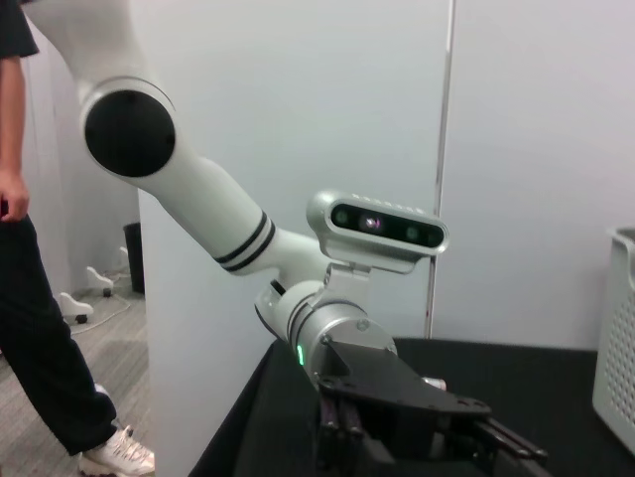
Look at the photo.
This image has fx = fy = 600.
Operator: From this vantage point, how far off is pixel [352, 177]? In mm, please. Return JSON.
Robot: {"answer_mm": 749}
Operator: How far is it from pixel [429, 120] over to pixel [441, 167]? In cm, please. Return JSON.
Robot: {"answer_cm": 5.9}
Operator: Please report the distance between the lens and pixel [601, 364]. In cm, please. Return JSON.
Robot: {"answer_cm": 61.4}
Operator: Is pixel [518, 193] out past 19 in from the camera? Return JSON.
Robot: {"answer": true}
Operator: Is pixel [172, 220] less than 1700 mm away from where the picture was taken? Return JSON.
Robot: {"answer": true}
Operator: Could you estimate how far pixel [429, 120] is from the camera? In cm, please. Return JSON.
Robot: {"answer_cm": 72.7}
